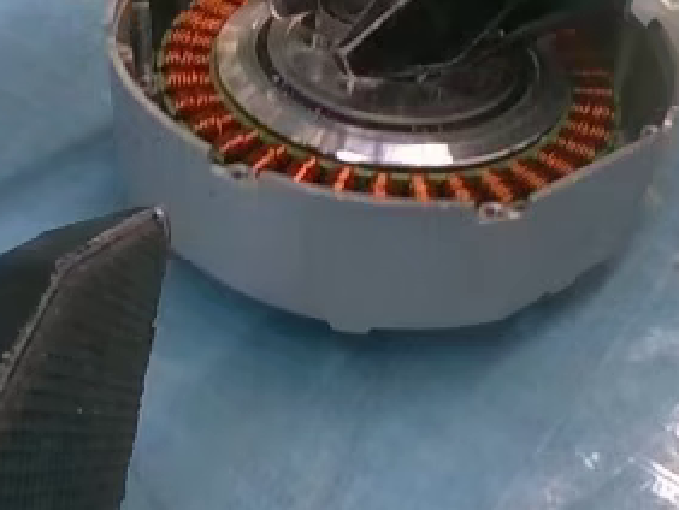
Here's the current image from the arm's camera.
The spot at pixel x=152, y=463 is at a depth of 5.2 inches.
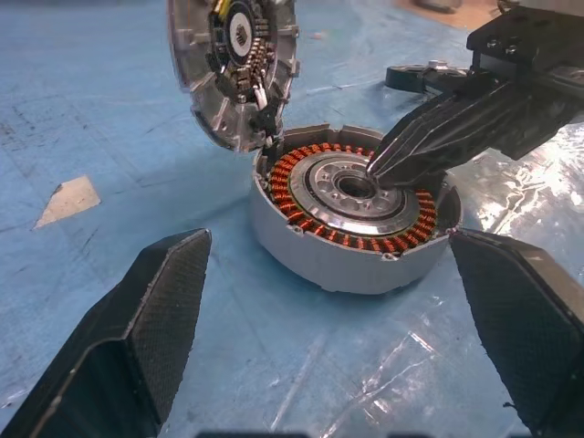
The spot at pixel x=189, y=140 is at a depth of 8.5 inches.
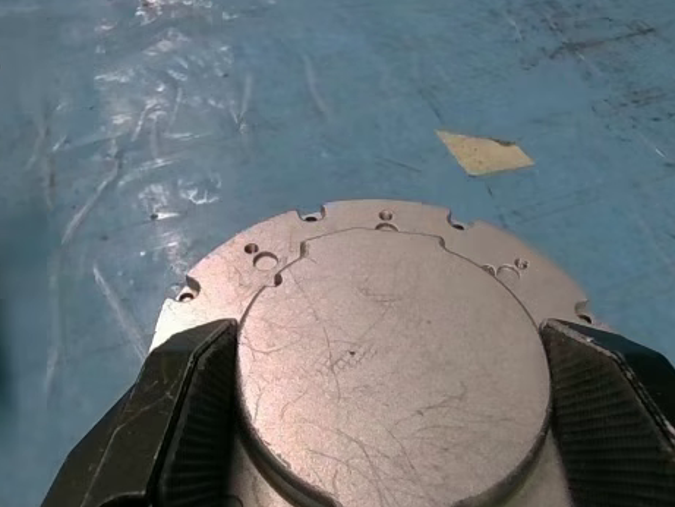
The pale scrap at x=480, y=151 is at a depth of 8.9 inches.
